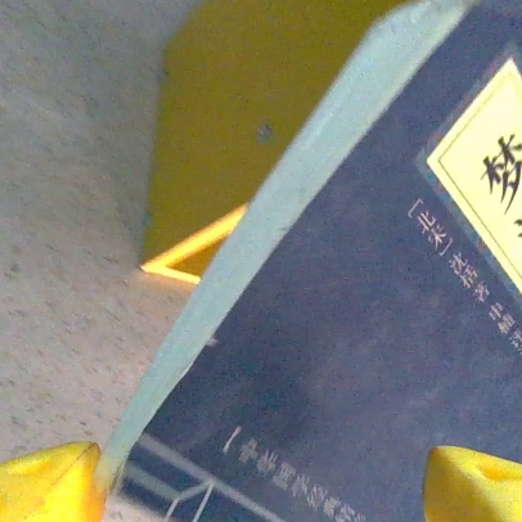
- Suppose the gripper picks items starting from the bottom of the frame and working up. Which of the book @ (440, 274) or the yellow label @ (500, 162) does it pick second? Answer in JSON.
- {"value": "the yellow label"}
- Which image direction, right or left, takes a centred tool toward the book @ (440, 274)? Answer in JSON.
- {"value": "right"}
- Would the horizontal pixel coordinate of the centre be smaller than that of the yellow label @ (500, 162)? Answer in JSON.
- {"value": "yes"}
